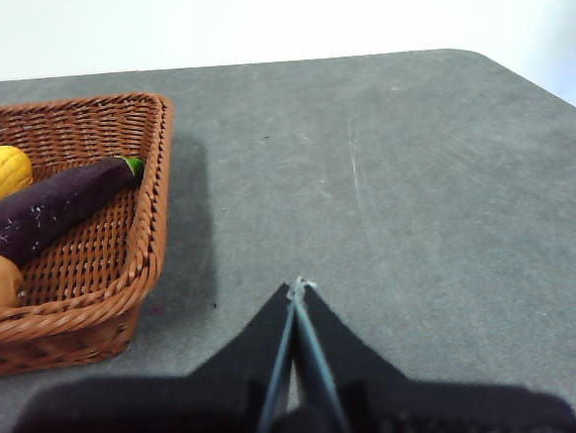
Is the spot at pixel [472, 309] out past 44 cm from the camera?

Nope

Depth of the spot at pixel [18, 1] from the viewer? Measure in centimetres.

61.2 cm

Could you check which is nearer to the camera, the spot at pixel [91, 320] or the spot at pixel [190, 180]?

The spot at pixel [91, 320]

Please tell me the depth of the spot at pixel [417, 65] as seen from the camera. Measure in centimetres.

68.6 cm

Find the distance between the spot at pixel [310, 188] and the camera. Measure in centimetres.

39.9 cm

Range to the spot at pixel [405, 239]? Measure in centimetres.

33.6 cm

